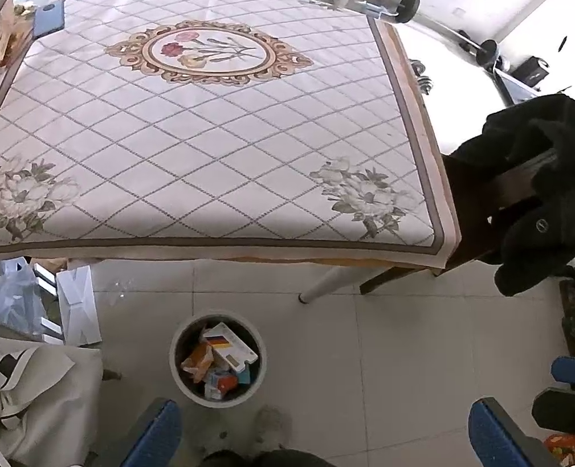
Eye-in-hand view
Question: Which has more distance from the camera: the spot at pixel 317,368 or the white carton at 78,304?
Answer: spot at pixel 317,368

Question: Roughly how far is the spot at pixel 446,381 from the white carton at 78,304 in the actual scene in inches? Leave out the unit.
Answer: 56

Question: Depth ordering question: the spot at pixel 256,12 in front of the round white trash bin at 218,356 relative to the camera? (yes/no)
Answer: Yes

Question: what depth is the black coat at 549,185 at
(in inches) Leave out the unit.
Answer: 34

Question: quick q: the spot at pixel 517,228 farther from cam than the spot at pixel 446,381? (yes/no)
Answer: No

